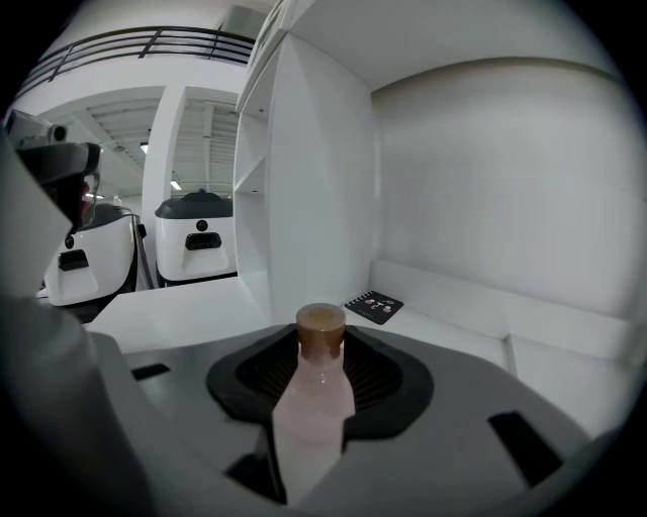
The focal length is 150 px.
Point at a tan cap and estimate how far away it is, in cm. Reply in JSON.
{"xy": [319, 322], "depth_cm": 9.4}
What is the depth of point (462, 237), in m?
0.214
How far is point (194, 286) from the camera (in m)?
0.347
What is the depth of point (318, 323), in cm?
9.3
